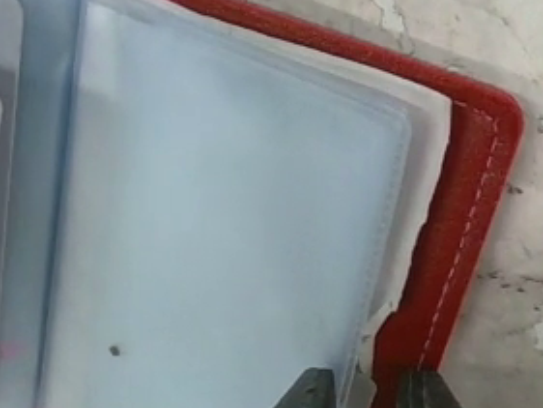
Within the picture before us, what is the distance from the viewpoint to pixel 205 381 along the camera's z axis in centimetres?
16.2

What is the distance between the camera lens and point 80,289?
165mm

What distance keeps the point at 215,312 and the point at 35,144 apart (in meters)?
0.043

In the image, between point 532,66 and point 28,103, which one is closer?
point 532,66

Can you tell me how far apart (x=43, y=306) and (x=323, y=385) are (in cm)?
6.4

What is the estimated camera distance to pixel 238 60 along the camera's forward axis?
143 millimetres

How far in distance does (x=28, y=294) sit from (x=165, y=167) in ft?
0.133

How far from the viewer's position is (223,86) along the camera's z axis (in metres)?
0.145

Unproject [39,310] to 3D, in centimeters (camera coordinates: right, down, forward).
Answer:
(-4.4, 2.1, 16.9)

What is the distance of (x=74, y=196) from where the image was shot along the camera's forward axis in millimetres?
159

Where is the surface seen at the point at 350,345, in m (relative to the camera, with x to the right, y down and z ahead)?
(0.014, 0.025, 0.148)

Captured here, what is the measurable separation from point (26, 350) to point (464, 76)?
0.102m

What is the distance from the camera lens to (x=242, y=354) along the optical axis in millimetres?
157

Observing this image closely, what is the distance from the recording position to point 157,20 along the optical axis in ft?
0.482

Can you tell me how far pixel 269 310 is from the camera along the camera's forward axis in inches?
5.98

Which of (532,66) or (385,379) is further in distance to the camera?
(385,379)
